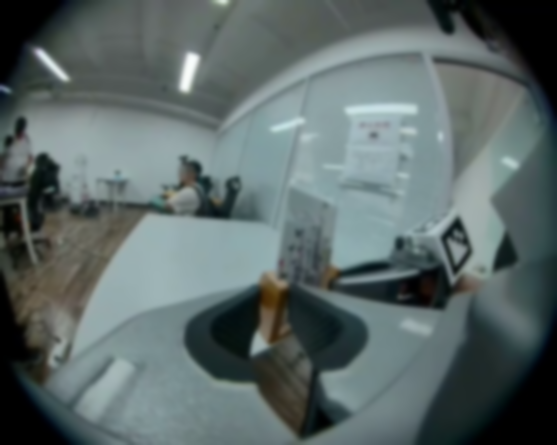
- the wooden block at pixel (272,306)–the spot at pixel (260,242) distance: 711 mm
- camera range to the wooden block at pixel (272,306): 105 mm
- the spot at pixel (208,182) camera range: 3104 mm
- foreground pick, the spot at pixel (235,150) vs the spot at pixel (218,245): the spot at pixel (218,245)
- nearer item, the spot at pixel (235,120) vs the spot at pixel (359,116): the spot at pixel (359,116)
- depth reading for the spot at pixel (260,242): 807 mm
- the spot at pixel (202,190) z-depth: 1266 mm
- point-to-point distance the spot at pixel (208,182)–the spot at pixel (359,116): 3383 mm
